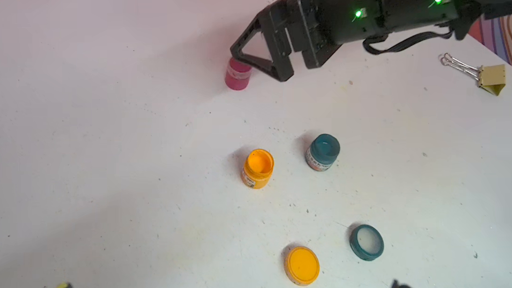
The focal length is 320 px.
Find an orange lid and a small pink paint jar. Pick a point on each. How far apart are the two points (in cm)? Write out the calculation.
Orange lid: pixel (303, 266), depth: about 30.9 cm
Small pink paint jar: pixel (237, 75), depth: about 41.5 cm
Gap in the image plane: about 20.0 cm
Depth gap = 41.5 - 30.9 = 10.6 cm
Straight-line distance = sqrt(gap in the image plane^2 + depth gap^2) = sqrt(20.0^2 + 10.6^2) = 22.6 cm
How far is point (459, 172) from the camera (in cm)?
41.3
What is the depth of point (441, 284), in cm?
33.0
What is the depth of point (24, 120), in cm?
36.0
